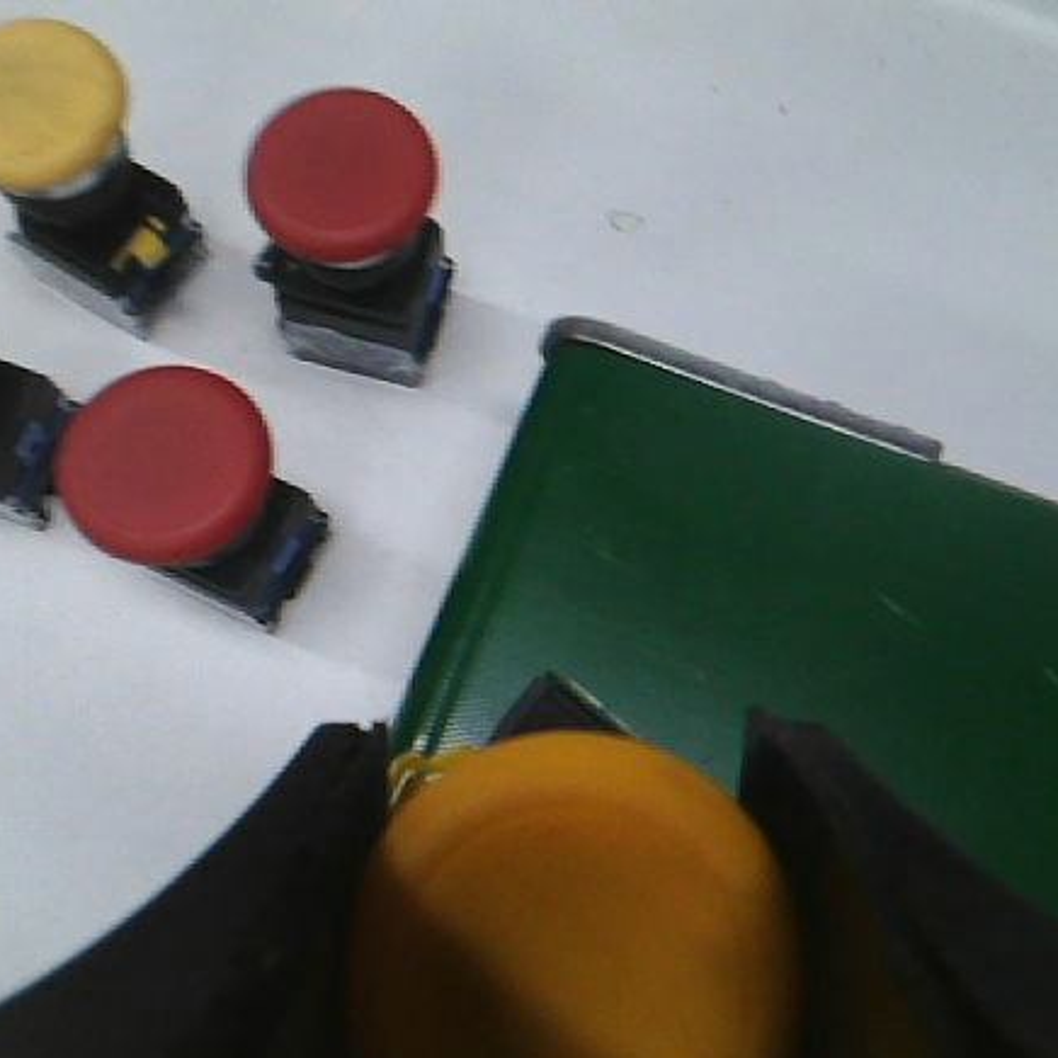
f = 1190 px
Q: What's the minimum gripper opening that fits around the red button at (340, 171)?
A: 3.6 centimetres
Q: Depth of the red button at (340, 171) from the viewer?
A: 23.4 centimetres
Q: How much distance lies between the yellow button at (32, 90) and the red button at (340, 171), point to point?
A: 6.2 centimetres
